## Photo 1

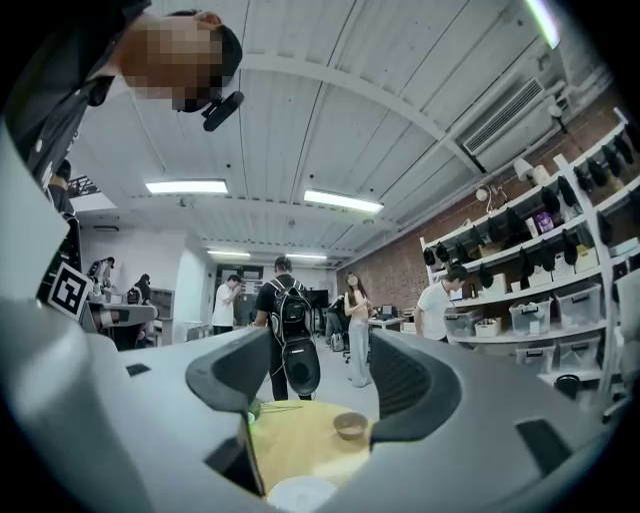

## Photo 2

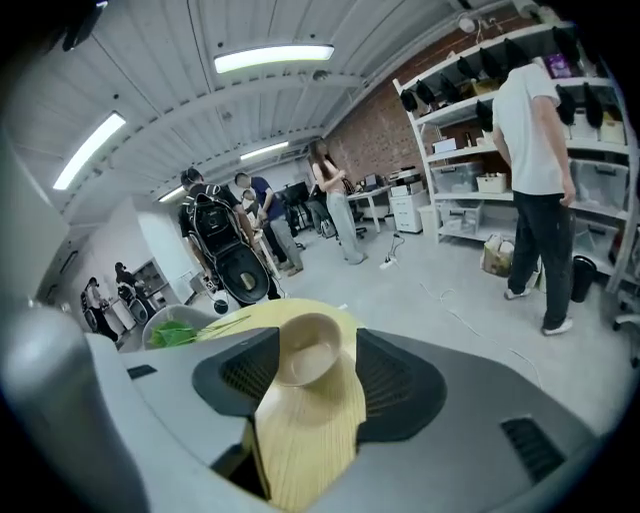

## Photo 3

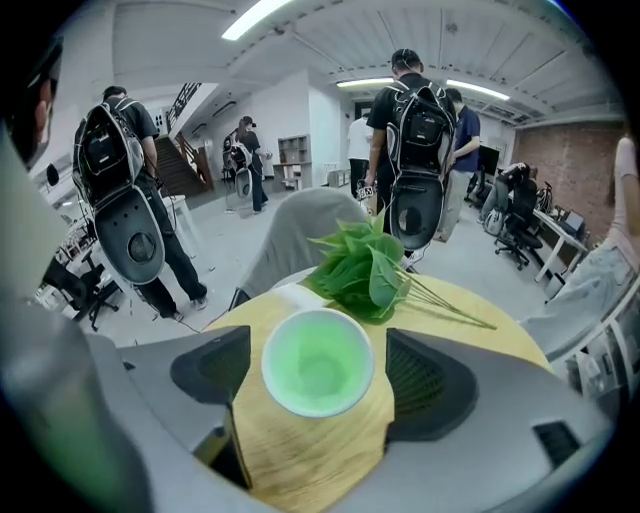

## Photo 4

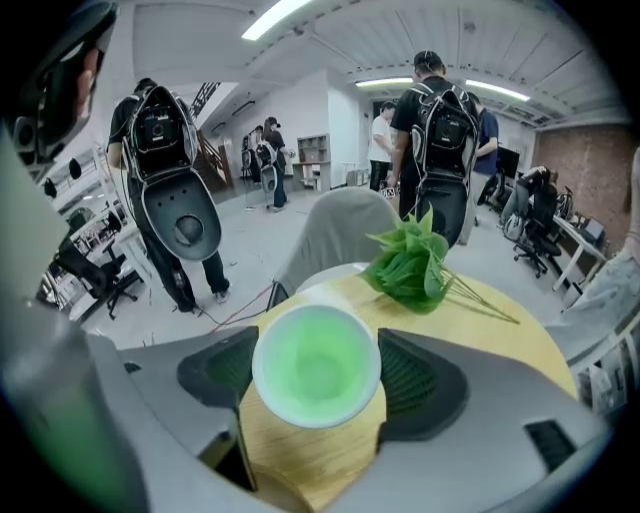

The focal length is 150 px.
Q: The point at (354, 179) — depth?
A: approx. 375 cm
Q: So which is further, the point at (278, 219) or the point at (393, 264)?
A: the point at (278, 219)
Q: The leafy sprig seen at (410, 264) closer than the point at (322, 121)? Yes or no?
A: yes
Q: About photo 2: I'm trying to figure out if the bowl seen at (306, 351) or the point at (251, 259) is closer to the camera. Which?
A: the bowl seen at (306, 351)
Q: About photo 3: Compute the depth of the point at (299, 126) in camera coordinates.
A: approx. 283 cm
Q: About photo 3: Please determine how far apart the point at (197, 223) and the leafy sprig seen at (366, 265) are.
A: approx. 345 cm
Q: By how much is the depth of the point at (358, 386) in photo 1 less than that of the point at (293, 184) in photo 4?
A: 222 cm
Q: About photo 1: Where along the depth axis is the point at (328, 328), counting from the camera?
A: approx. 389 cm
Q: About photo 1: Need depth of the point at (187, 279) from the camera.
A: approx. 331 cm
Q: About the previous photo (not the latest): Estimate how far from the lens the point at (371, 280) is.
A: approx. 15 cm
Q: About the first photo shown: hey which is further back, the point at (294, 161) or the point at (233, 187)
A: the point at (233, 187)
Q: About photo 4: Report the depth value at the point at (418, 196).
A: approx. 71 cm
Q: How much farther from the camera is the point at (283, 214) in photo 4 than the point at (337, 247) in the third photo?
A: 234 cm
